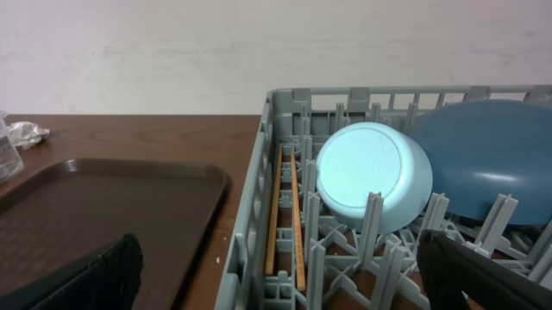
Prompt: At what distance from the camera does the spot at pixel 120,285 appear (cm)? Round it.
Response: It's roughly 8 cm from the lens.

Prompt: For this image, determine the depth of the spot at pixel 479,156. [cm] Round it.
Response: 27 cm, roughly.

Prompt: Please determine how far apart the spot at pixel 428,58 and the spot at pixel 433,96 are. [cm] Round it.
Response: Around 10 cm, point to point.

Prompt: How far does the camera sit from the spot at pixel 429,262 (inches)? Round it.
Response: Maybe 3 in.

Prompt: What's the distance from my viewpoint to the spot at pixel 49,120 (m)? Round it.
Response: 0.65 m from the camera.

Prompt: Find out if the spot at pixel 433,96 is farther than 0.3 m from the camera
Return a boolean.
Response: True

